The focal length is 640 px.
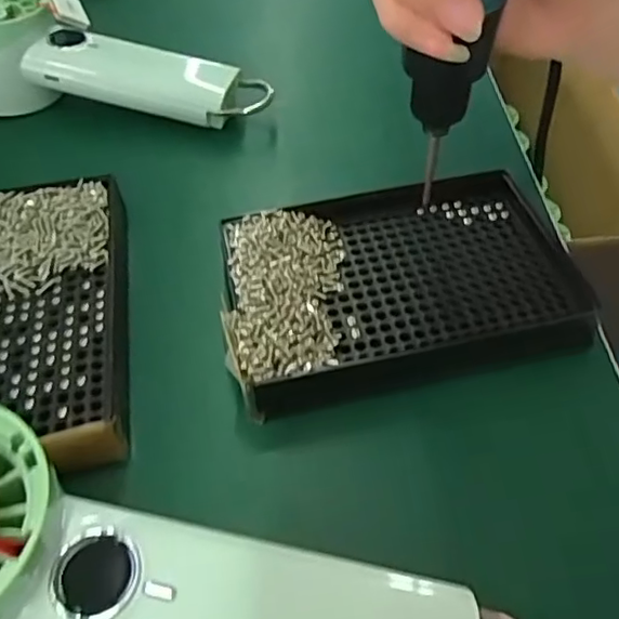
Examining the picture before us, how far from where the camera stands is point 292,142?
14.69 inches

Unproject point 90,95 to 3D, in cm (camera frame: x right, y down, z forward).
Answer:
(-12.8, -12.5, 35.9)

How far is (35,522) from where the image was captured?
0.551 feet

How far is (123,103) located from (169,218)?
0.07 m

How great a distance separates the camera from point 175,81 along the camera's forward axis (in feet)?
1.14

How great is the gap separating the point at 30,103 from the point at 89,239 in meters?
0.15

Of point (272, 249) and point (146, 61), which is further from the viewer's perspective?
point (146, 61)

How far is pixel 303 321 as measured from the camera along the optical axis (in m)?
0.25

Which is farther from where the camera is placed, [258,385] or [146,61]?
[146,61]

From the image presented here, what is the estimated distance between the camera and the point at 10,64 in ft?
1.15

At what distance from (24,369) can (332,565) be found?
13.8 cm

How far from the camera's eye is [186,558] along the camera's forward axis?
181 mm

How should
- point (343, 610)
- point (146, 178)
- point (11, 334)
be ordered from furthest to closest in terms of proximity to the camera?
1. point (146, 178)
2. point (11, 334)
3. point (343, 610)

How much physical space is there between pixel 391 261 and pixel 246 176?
125 mm

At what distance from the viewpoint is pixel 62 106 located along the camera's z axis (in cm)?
37.4

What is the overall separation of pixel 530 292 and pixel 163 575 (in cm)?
17.6

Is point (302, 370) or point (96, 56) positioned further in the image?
point (96, 56)

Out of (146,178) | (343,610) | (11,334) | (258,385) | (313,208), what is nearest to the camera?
(343,610)

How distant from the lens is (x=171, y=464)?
0.27 meters

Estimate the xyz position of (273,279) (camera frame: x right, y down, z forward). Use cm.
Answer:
(-1.5, -1.3, 25.5)

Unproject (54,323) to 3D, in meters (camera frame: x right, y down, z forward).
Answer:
(-0.104, 0.005, 0.260)

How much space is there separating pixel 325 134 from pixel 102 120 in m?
0.13

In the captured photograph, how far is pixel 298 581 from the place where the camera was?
183 mm
